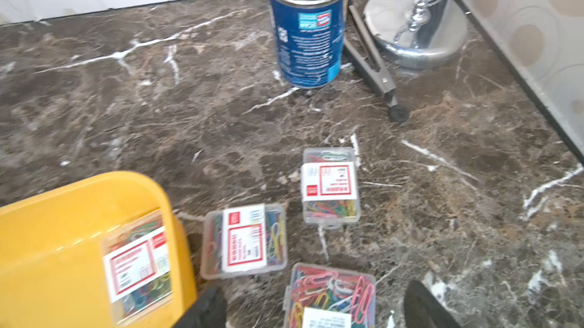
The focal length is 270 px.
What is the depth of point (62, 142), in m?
0.297
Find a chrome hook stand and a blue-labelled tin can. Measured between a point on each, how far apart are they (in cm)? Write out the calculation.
Chrome hook stand: at (414, 31), depth ≈ 36.2 cm
Blue-labelled tin can: at (308, 17), depth ≈ 25.7 cm
Offset across the image ≈ 14.3 cm
Depth offset = 36.2 − 25.7 = 10.5 cm
Straight-line distance = √(offset across the image² + depth offset²) = √(14.3² + 10.5²) = 17.7 cm
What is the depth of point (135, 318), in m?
0.200
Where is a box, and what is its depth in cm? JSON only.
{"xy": [329, 305], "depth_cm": 20.8}
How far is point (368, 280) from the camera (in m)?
0.217
